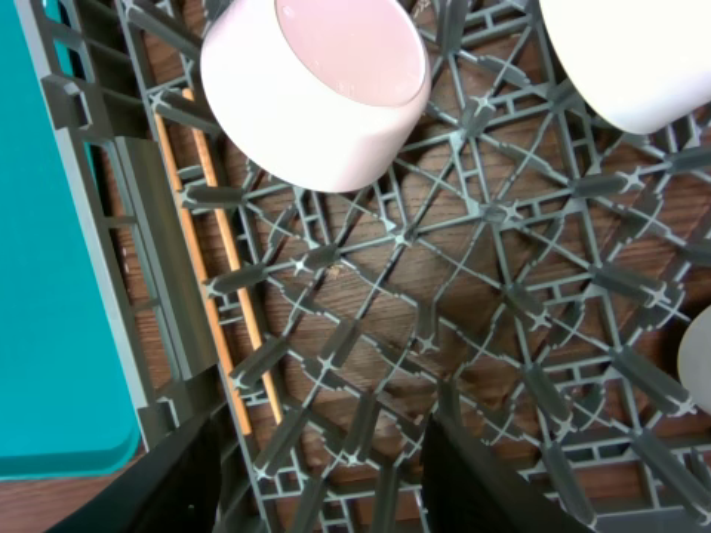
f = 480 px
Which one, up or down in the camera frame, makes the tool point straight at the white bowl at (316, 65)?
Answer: up
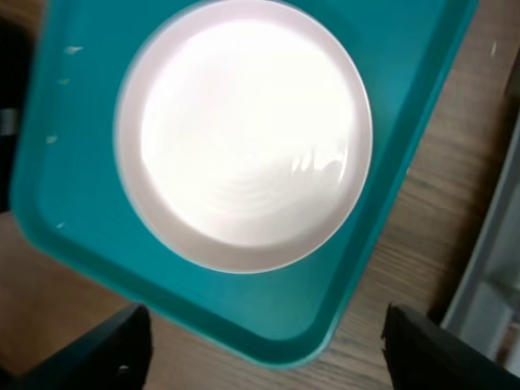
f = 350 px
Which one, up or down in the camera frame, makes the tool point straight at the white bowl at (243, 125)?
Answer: up
